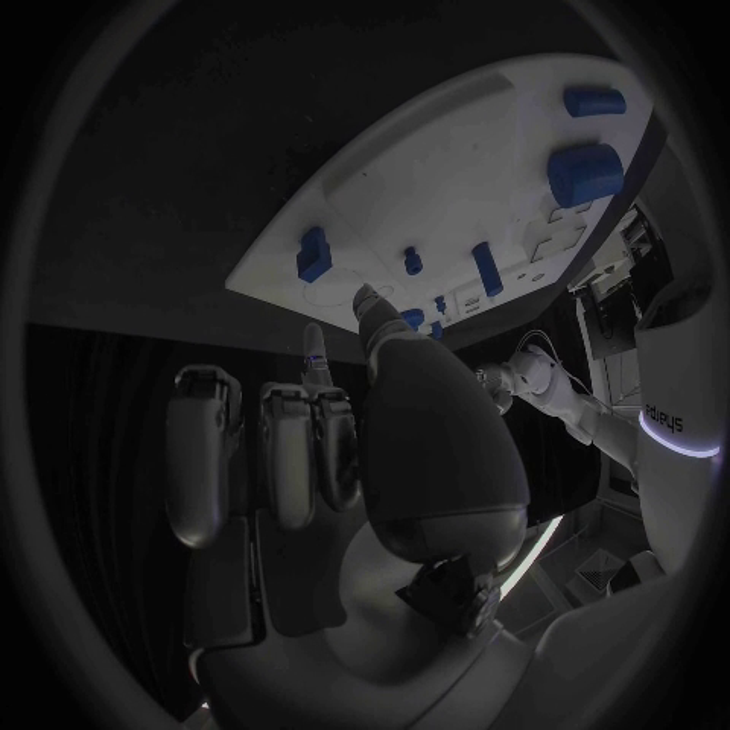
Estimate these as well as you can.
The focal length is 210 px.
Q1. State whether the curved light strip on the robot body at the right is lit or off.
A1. Lit

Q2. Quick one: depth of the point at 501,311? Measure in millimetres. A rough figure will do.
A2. 415 mm

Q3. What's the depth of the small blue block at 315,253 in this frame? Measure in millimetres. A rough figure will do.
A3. 122 mm

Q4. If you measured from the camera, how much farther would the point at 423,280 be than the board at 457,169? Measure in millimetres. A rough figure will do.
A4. 111 mm

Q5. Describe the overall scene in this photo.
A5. A dim, fisheye view shows a robotic hand with dark and metallic fingers in front of a white surface holding several blue parts of different shapes. Another robot arm and part of a white robot body are on the right. The surroundings are mostly dark.

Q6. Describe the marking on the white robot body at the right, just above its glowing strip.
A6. Dark lettering, seen upside down

